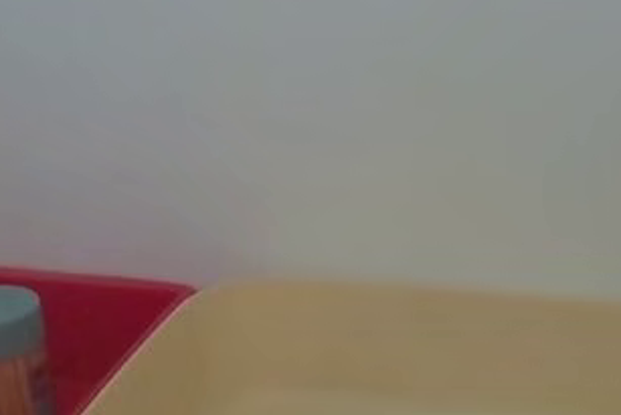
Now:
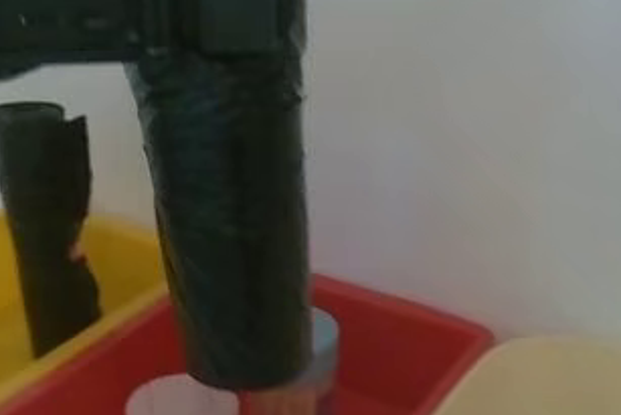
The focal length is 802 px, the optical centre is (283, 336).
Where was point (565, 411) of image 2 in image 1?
[269, 350]
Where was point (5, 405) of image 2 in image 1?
out of view
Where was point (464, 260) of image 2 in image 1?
[155, 228]
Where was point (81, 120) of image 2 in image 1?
out of view
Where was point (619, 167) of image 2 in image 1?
[268, 116]
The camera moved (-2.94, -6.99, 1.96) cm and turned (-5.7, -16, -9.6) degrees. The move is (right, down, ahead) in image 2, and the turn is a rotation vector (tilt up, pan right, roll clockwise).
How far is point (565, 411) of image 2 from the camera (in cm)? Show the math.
Same point in image 1: (269, 350)
Lens distortion: small
With the camera's turn undone = (269, 350) rotated by (5.7, 16, 9.6) degrees = (502, 286)
Disparity in y = 286 - 411 = -125 px
Pixels from centre = 286 - 336 = -50 px
Depth = (focal length * move down - pixels from centre * move ahead) / disparity = (802 * (-6.99) - (-50) * 1.96) / (-125) = (-5605.98 - (-98)) / (-125) = -5507.98 / (-125) = 44.1 cm
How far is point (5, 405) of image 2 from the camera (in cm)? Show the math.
Same point in image 1: out of view, so can't triangulate
Depth by eye: about 37.9 cm
